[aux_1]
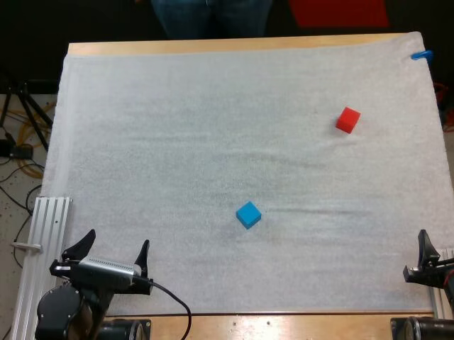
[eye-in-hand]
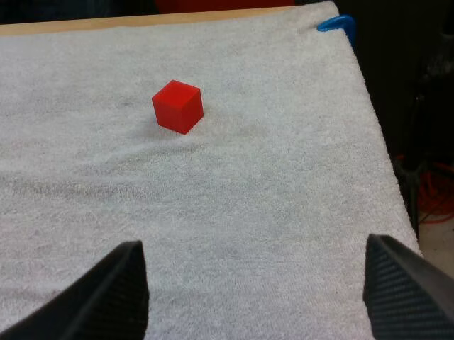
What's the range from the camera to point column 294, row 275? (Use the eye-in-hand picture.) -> approx. 357 millimeters
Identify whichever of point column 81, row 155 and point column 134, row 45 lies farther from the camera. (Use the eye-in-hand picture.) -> point column 134, row 45
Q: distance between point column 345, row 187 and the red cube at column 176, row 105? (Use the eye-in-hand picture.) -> approx. 196 millimeters
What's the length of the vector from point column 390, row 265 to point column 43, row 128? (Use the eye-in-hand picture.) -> approx. 491 millimeters
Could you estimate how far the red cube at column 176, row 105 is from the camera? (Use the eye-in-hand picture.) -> approx. 465 millimeters
